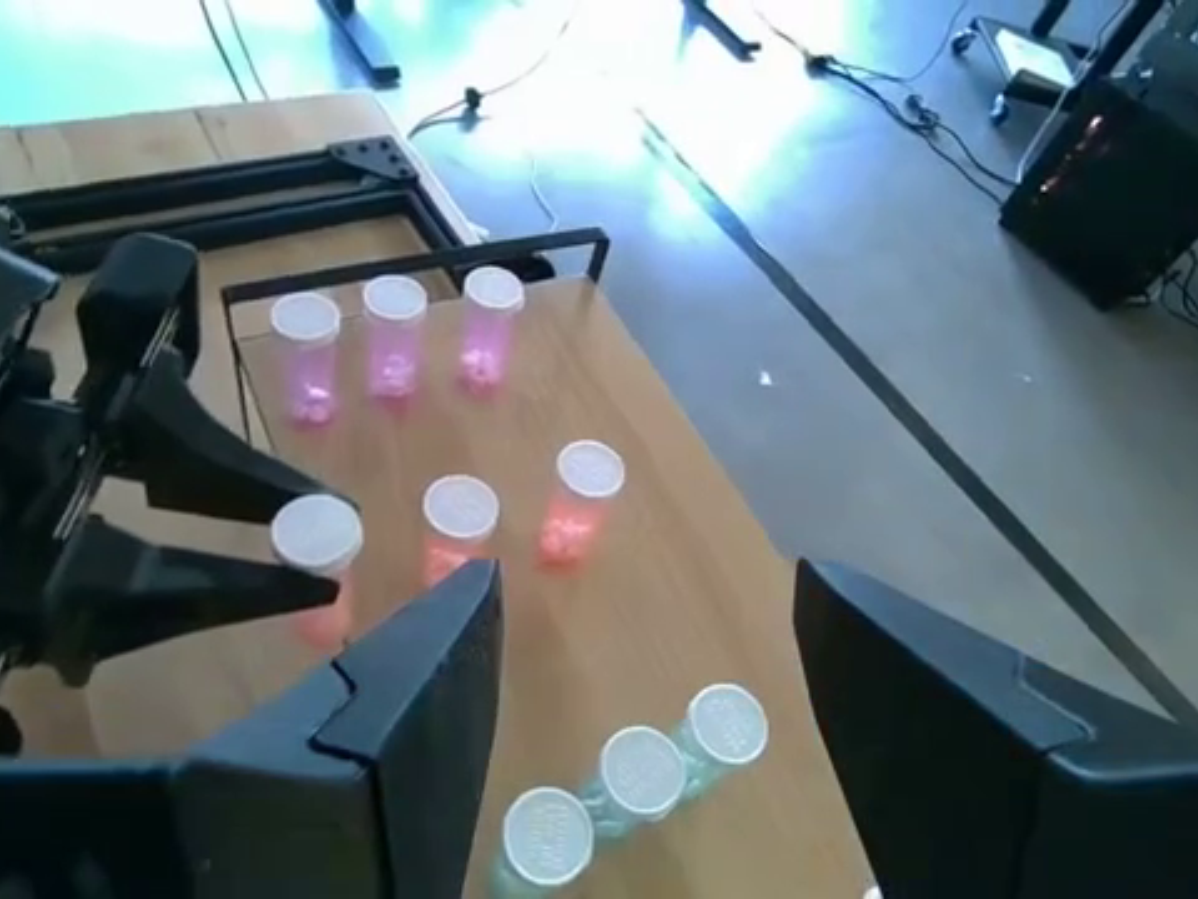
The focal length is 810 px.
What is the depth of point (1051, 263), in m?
2.476
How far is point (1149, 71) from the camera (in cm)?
220.5
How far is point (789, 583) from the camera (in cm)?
37.1
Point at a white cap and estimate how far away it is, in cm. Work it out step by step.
Location: (550, 835)
Edges: (502, 837), (592, 837)
Size in the image = 592 - 502 = 90 px
Real size ~ 2.5 cm
Distance from the camera = focal length * real size / size in the image = 810 * 2.5 / 90 = 22.5 cm
